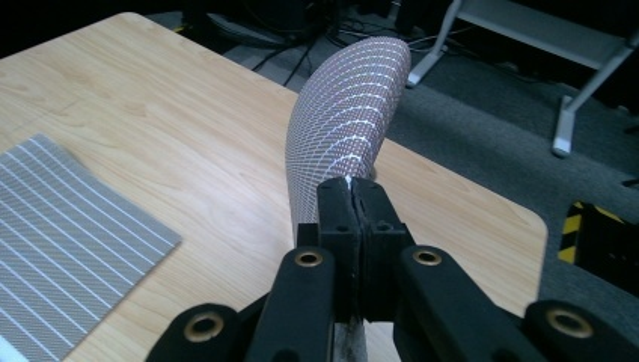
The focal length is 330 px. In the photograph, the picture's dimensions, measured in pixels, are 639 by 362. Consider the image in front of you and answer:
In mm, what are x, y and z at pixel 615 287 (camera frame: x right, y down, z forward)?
(1039, 374, 1141)

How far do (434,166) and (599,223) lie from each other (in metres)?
1.281

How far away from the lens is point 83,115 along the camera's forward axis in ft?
1.465

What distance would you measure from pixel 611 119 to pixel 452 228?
197.3 centimetres

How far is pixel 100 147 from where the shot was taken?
0.418 meters

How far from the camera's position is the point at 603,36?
1529 mm

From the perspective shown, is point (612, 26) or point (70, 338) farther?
point (612, 26)

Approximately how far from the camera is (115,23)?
1.927ft

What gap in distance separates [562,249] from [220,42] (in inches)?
70.34

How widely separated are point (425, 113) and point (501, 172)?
428mm

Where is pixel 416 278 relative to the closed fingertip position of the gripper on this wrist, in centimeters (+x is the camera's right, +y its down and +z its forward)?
(1.0, 1.2, -4.9)

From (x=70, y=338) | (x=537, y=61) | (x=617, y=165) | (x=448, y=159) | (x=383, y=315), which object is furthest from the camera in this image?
(x=537, y=61)

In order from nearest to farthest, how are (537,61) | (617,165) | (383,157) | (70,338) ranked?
1. (70,338)
2. (383,157)
3. (617,165)
4. (537,61)

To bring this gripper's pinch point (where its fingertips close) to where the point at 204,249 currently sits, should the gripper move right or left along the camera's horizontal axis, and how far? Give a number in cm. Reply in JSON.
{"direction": "left", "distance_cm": 13.3}

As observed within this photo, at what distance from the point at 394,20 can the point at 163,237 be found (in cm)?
209.4

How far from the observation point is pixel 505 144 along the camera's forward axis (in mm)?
1516

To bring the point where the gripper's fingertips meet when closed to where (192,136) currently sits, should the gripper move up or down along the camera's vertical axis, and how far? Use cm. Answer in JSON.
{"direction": "up", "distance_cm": 6.7}

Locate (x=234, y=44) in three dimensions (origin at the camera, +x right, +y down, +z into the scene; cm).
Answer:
(-44.1, -71.1, 170.5)

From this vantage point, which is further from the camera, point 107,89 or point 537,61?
point 537,61

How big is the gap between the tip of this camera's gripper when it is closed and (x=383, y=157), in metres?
0.369

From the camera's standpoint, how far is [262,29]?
5.538 feet

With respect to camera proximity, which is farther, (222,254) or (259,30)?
(259,30)

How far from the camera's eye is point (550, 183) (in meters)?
1.400

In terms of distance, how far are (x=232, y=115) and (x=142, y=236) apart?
0.213 m

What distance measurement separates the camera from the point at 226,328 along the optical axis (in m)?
0.054

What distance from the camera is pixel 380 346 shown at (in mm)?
317

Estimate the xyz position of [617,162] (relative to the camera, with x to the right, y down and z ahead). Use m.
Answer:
(1.415, -0.088, 1.543)
